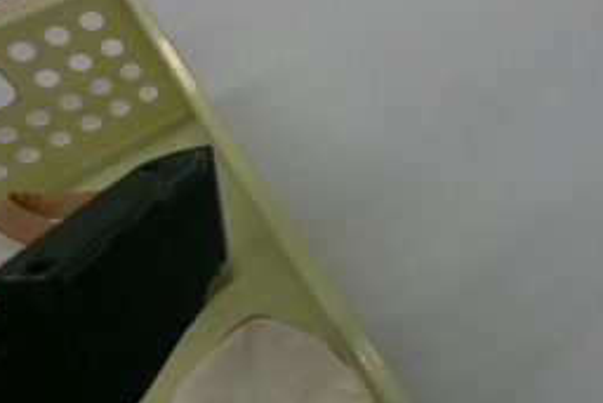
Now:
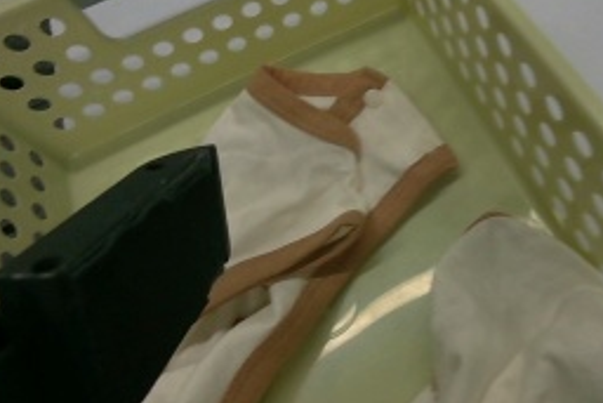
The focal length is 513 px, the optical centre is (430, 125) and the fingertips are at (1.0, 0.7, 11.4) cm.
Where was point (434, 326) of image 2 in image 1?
out of view
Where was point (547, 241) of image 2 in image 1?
[303, 339]
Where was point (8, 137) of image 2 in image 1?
out of view
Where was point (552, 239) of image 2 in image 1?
[307, 336]
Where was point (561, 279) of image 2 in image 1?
[319, 378]
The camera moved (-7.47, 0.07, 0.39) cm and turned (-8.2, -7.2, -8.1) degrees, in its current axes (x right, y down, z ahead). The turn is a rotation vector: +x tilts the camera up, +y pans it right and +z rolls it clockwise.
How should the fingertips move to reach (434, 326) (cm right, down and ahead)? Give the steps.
Match in image 1: out of view, so can't triangulate
Depth ≈ 17.9 cm
Right of the camera = (x - centre x) × depth / focal length = (434 - 430) × 17.9 / 513 = 0.1 cm
Down from the camera = (y - centre y) × depth / focal length = (326 - 125) × 17.9 / 513 = 7.0 cm
From the fingertips = (right, down, depth) - fingertips = (0.1, 7.0, 17.9) - (1.0, 0.7, 11.4) = (-0.9, 6.3, 6.5) cm
Between the fingers? no
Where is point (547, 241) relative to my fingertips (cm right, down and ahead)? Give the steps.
Match in image 1: (303, 339)
Lens distortion: small
Corrected for the turn = (303, 339) rotated by (8.2, 7.2, 8.1) degrees = (352, 239)
Shift in x = 352 - 547 = -195 px
Pixels from centre = 352 - 430 = -78 px
Depth = (focal length × move right - pixels from centre × move ahead) / shift = (513 × (-7.47) - (-78) × 0.39) / (-195) = (-3832.11 - (-30.42)) / (-195) = -3801.69 / (-195) = 19.5 cm
Right of the camera = (x - centre x) × depth / focal length = (547 - 430) × 19.5 / 513 = 4.4 cm
Down from the camera = (y - centre y) × depth / focal length = (241 - 125) × 19.5 / 513 = 4.4 cm
From the fingertips = (right, down, depth) - fingertips = (4.4, 4.4, 19.5) - (1.0, 0.7, 11.4) = (3.4, 3.7, 8.1) cm
Between the fingers? no
